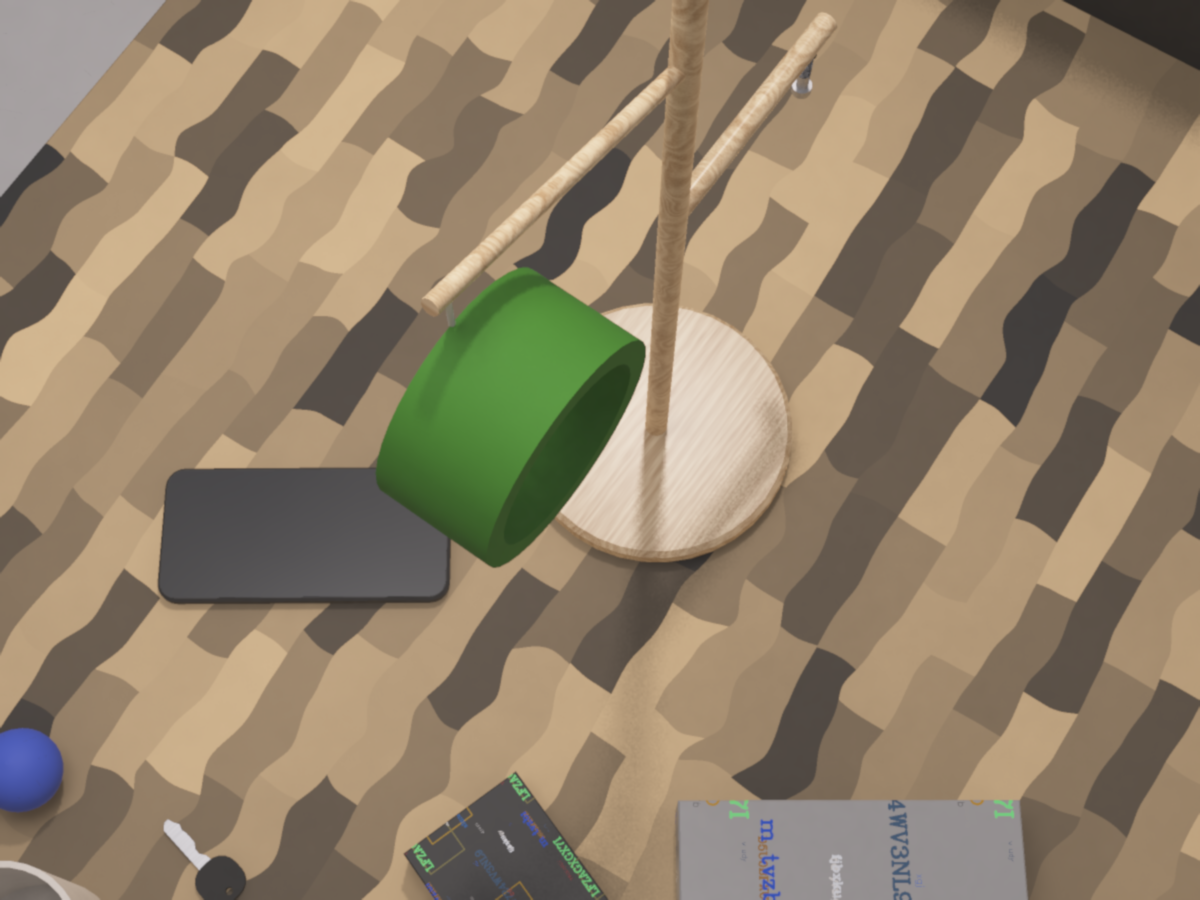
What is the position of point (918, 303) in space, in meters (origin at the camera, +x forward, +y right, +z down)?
(1.028, 0.186, -0.085)

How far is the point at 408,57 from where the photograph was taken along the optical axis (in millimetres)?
1085

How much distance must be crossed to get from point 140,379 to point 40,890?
0.943ft

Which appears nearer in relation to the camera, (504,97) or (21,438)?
(21,438)

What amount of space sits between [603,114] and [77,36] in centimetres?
133.5

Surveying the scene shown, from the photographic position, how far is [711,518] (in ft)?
3.176

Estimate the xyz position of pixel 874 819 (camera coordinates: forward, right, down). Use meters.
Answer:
(0.889, 0.138, 0.186)

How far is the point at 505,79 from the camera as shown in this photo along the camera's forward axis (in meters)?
1.080

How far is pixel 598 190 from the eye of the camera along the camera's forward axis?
1054 millimetres

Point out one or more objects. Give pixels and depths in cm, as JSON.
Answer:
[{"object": "phone", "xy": [295, 539], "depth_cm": 97.0}, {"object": "ball", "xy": [28, 769], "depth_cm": 89.5}]

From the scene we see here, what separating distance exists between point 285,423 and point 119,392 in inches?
3.86

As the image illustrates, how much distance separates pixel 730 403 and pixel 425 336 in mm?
181

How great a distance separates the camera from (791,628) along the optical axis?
3.153 ft

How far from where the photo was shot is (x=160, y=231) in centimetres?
104.4

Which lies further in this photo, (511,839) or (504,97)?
(504,97)

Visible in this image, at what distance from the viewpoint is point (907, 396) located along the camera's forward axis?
100.8 cm

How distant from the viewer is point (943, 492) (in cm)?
98.8

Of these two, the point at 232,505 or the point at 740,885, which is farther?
the point at 232,505
